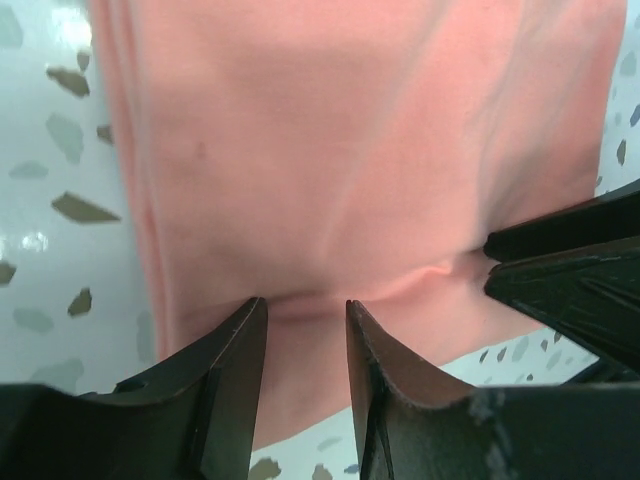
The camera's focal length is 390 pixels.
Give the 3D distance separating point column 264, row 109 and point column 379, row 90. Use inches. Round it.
2

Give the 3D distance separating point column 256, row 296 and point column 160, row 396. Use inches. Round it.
3

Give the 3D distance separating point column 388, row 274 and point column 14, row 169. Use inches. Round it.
5

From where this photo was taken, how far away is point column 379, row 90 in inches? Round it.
6

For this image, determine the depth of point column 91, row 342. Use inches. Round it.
5

